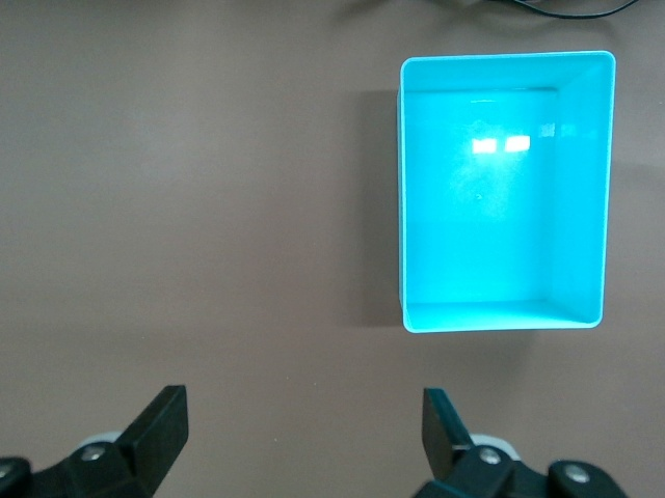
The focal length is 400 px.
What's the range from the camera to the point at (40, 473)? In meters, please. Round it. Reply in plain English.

The distance from the camera to the point at (40, 473) is 0.11 meters.

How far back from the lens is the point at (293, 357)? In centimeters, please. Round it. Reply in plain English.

The point at (293, 357) lies at roughly 60 centimeters from the camera.

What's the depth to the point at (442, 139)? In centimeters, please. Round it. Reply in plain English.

The distance between the lens and the point at (442, 139) is 56 centimeters.

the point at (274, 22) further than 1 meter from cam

No

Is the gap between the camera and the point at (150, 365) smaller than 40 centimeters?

No

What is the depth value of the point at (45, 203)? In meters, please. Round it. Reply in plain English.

Measured from the camera, the point at (45, 203) is 0.58 meters away.

